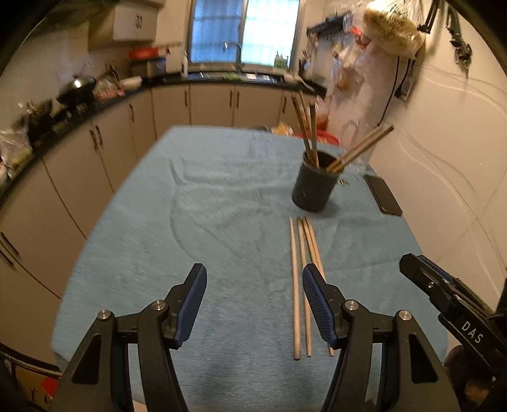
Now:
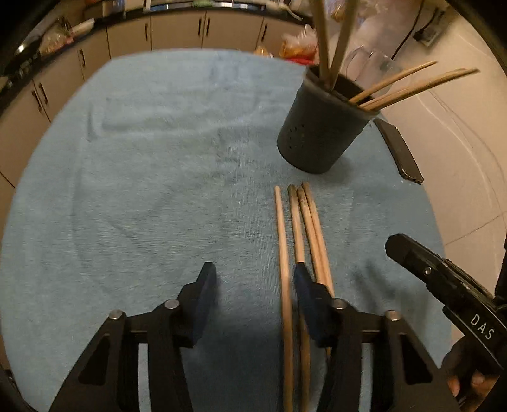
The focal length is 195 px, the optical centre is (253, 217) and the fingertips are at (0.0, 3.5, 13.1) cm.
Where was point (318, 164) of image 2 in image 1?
[314, 206]
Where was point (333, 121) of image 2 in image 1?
[319, 182]
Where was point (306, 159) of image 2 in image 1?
[307, 204]
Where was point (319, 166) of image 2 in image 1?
[315, 207]
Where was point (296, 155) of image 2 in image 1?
[301, 201]
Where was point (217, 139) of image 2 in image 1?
[258, 193]
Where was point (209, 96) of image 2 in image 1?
[251, 168]
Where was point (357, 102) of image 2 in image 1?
[330, 169]
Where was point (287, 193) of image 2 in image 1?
[296, 221]
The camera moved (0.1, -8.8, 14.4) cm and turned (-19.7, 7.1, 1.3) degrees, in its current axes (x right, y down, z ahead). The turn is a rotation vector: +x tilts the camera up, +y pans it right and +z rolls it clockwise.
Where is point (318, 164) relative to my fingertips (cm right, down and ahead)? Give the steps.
In image 1: (314, 206)
Lens distortion: small
With the camera's turn undone = (314, 206) rotated by (19.7, -7.1, -1.3) degrees = (291, 135)
Parallax in y = 135 - 164 = -29 px
Pixels from centre = 135 - 217 = -82 px
Depth = (focal length · move down - pixels from centre · move ahead) / parallax = (195 · (-8.8) - (-82) · 14.4) / (-29) = (-1716 - (-1180.8)) / (-29) = -535.2 / (-29) = 18.5 cm
Right of the camera ≈ 6.7 cm
Down from the camera ≈ -5.4 cm
From the fingertips = (right, down, depth) - fingertips = (6.7, -5.4, 18.5) - (0.0, 3.5, 13.1) = (6.7, -8.9, 5.4) cm
Would closing now pinch that exact spot? no
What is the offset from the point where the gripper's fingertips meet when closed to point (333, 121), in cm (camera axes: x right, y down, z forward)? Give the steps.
In image 1: (319, 182)
Lens distortion: too large to triangulate
Estimated depth ≈ 14.0 cm
Right of the camera ≈ 6.8 cm
Down from the camera ≈ -8.1 cm
From the fingertips = (right, down, depth) - fingertips = (6.8, -8.1, 14.0) - (0.0, 3.5, 13.1) = (6.8, -11.6, 0.9) cm
Would closing now pinch that exact spot? no
